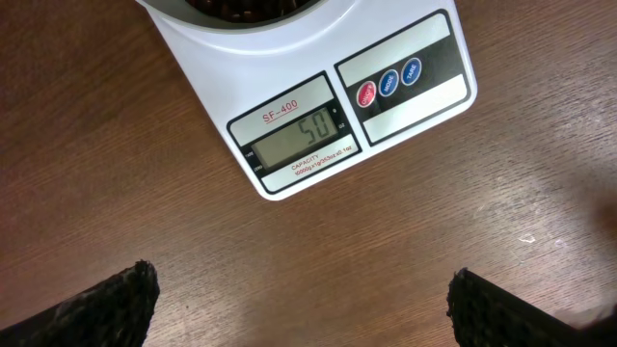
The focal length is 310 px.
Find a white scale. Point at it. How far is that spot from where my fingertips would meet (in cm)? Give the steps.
Where the fingertips would meet: at (306, 285), depth ≈ 9.5 cm
White scale: at (322, 85), depth ≈ 18.5 cm
Ahead = object depth - fingertip depth = 18.5 - 9.5 = 9.0 cm
Right of the fingertips ≈ 0.9 cm
Down from the fingertips ≈ -8.6 cm
Straight-line distance = sqrt(ahead^2 + right^2 + down^2) = sqrt(9.0^2 + 0.9^2 + (-8.6)^2) = 12.5 cm
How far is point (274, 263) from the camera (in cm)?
24.2
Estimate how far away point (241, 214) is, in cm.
23.1
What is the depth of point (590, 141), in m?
0.212
